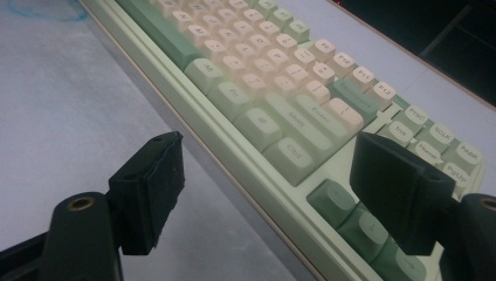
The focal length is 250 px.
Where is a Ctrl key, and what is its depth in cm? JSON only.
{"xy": [287, 155], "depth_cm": 12.3}
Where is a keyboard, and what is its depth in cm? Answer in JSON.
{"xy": [274, 96], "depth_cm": 14.6}
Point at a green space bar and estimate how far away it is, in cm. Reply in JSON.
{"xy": [171, 41], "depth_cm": 15.4}
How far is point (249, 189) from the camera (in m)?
0.127
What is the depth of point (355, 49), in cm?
31.9
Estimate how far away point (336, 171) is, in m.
0.134
